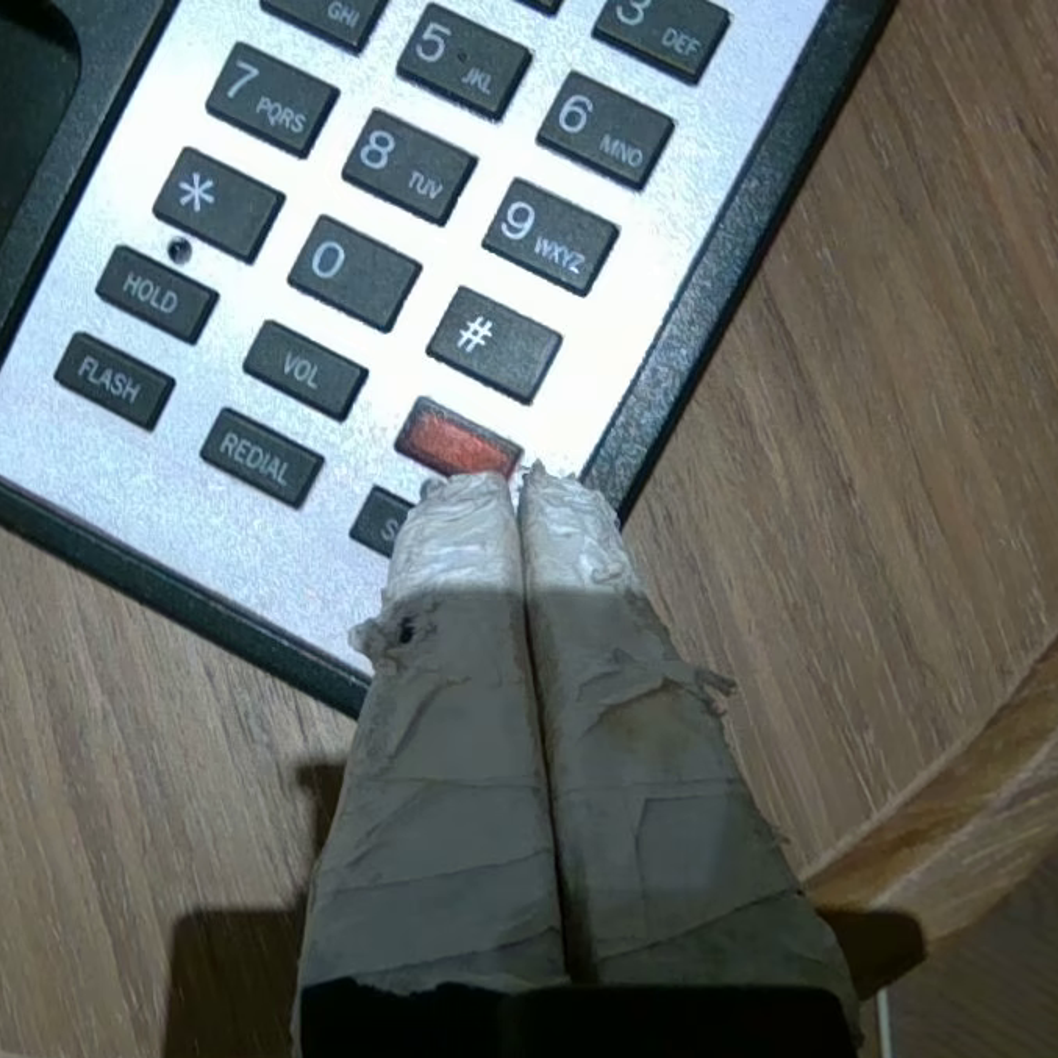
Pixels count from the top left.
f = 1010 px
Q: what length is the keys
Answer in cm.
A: 1.5 cm.
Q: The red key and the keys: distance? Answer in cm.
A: 2.5 cm.
